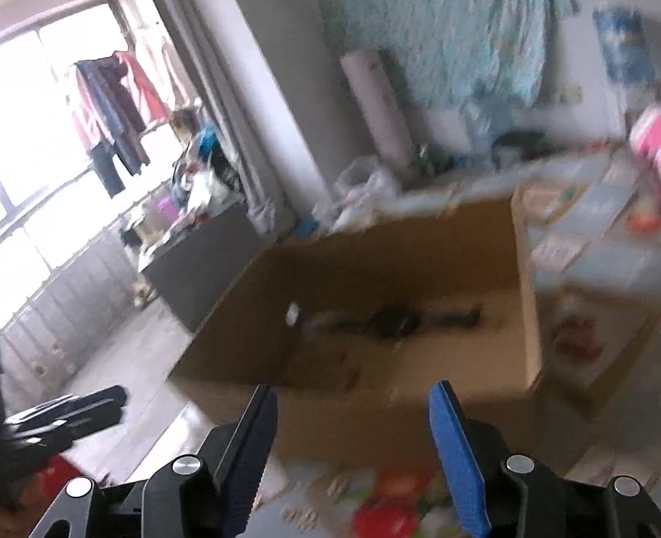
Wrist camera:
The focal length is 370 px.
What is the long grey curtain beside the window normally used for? It is used to block light and give privacy at the window.
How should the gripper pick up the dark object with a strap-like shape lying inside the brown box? Grip it gently by the strap and lift it straight up so it clears the box's sides.
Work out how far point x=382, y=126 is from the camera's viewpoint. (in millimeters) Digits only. 1893
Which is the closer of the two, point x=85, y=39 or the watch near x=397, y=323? watch near x=397, y=323
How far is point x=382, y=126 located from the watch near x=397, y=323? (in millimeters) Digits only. 1735
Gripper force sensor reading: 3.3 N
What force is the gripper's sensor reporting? 3.3 N
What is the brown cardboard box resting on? A table with a patterned covering
